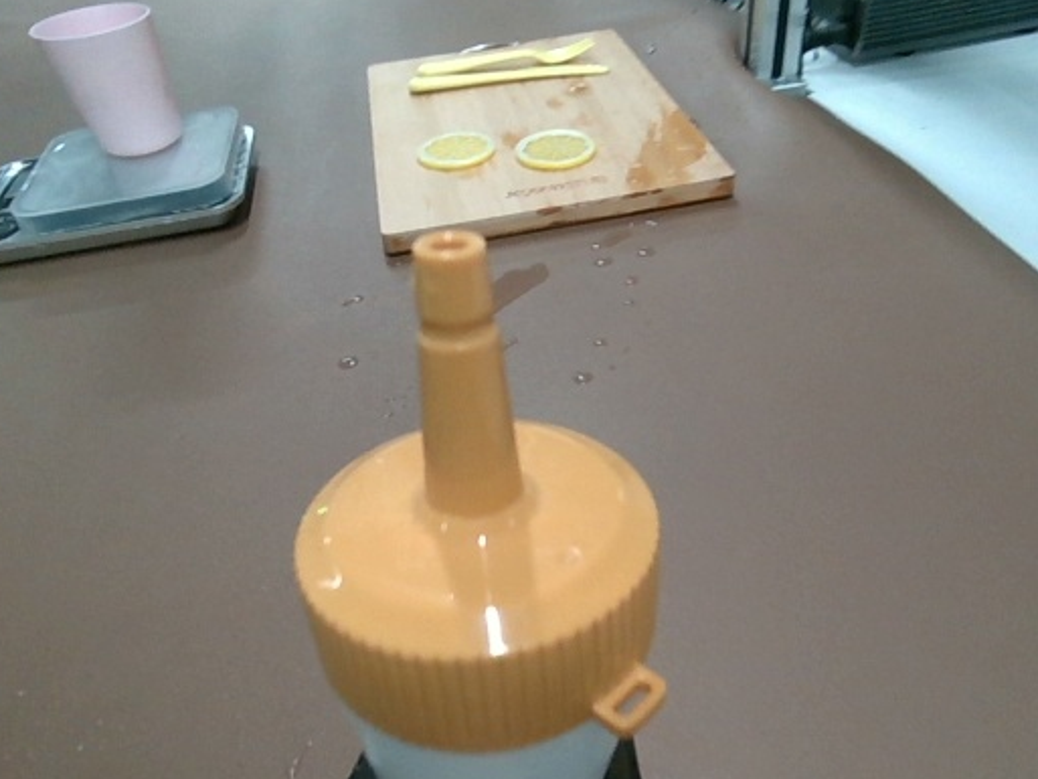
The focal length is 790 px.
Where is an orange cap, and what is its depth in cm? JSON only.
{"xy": [478, 555], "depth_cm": 9.8}
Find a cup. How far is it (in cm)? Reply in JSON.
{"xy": [104, 53], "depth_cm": 51.0}
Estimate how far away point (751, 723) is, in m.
0.272
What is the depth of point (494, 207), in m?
0.518
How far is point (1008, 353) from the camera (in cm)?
39.9
